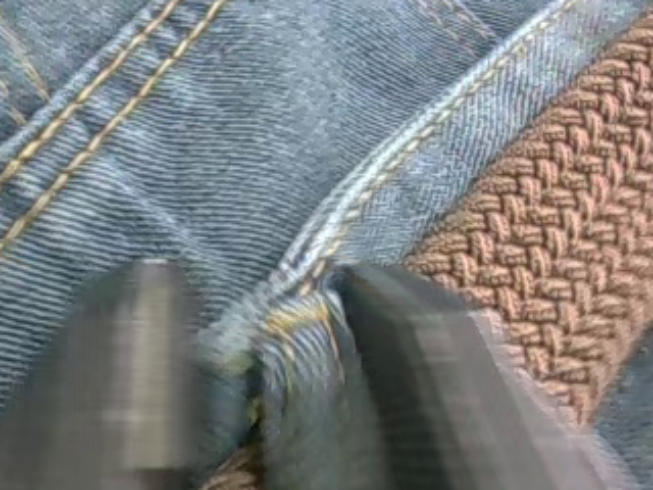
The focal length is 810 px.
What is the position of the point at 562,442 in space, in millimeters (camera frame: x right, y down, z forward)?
(19, 16, 68)

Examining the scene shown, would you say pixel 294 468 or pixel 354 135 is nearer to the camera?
pixel 294 468

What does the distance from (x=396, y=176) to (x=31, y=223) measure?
0.160 ft

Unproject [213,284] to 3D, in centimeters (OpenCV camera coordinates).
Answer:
(-1.4, 0.5, 9.9)

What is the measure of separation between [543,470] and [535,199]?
5.4 cm

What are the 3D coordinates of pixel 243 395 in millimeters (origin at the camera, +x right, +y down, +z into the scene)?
(-9, 16, 87)

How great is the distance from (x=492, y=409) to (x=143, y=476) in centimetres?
3.0

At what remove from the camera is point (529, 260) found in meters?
0.11

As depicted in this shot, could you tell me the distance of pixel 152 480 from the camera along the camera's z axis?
6.0 centimetres

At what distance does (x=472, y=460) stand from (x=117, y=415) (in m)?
0.03

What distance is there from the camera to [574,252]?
112 mm

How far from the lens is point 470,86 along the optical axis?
13.0cm

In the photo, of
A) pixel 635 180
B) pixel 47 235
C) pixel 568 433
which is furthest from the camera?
pixel 635 180

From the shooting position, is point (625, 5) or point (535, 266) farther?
point (625, 5)

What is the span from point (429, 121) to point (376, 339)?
0.153ft

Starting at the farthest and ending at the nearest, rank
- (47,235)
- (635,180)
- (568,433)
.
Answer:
(635,180) → (47,235) → (568,433)

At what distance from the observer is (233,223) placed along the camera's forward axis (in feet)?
0.35

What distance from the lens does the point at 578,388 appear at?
104 millimetres

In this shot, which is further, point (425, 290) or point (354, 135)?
point (354, 135)

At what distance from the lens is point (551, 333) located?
0.347 ft

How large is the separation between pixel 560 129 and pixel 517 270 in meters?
0.03

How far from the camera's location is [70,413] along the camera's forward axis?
0.209 feet

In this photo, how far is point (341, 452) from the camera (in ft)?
0.28
